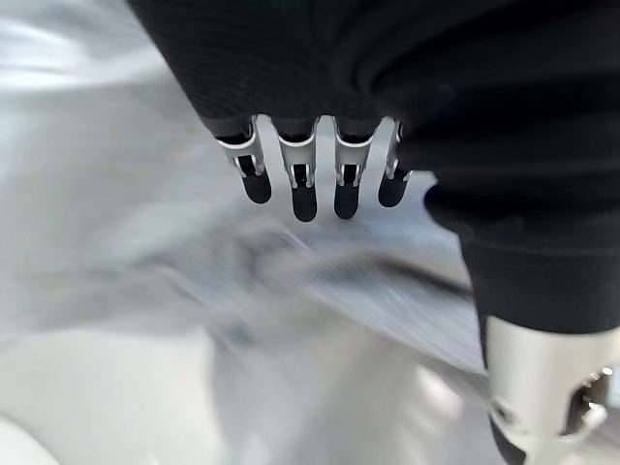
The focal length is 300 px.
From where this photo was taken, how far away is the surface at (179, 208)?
Somewhere near 20.2 centimeters.
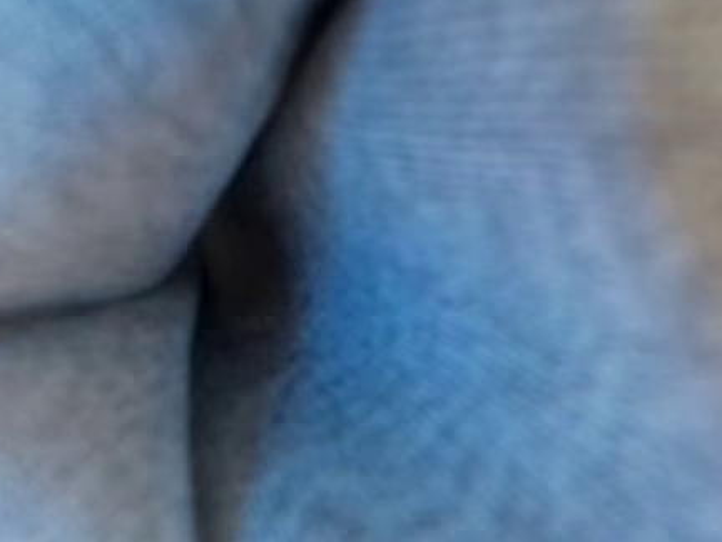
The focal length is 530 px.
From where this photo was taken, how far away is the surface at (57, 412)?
Somewhere near 5.1 centimeters.
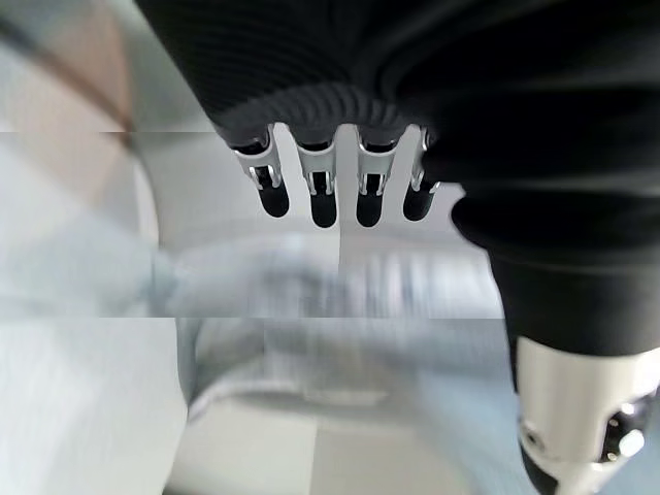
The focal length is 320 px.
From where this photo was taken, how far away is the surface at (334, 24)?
Somewhere near 5.1 centimeters.
